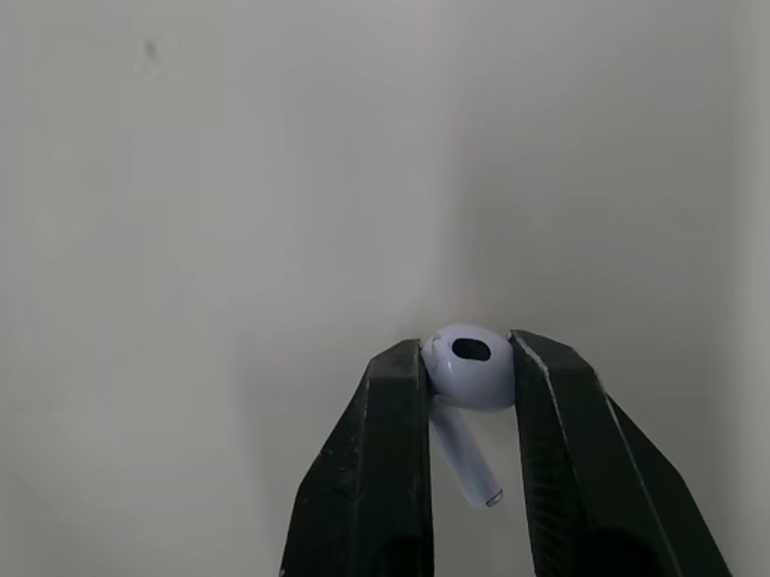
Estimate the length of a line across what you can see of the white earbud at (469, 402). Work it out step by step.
True size ≈ 3.2 cm
Endpoints: (465, 326), (475, 507)
Size in pixels = √((475 − 465)² + (507 − 326)²) = 181 px
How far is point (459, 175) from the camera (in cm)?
9.7
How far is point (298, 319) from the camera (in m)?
0.106
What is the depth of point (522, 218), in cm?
9.8
